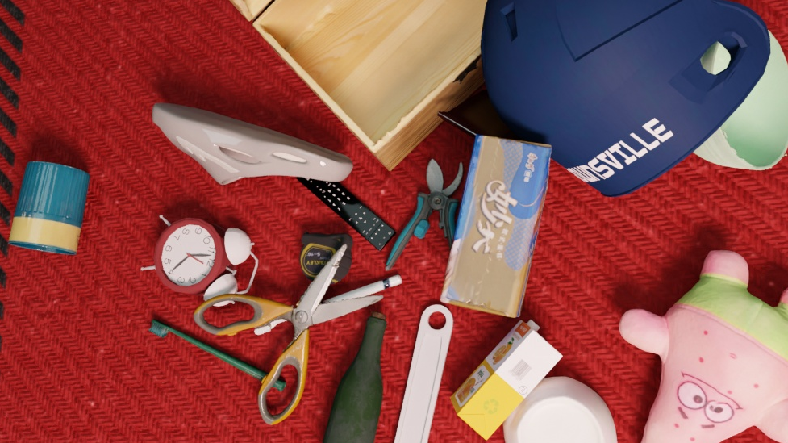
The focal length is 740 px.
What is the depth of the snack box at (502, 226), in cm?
73.5
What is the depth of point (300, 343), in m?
0.837
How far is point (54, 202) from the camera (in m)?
0.913
